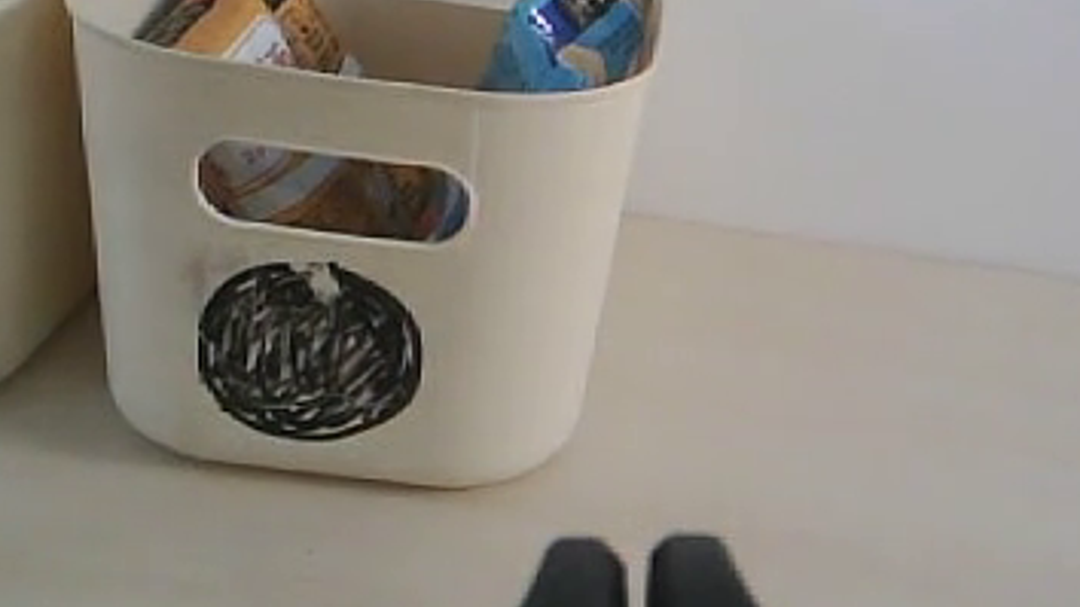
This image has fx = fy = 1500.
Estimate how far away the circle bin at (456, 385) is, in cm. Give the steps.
Actual size ≈ 15.7 cm
Opposite edges: (86, 141), (619, 208)
Size in the image = √((619 − 86)² + (208 − 141)²) = 537 px
Depth = focal length × actual size / size in the image = 1500 × 15.7 / 537 = 43.9 cm
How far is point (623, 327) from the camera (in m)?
0.605
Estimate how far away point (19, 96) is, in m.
0.463
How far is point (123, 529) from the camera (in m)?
0.451
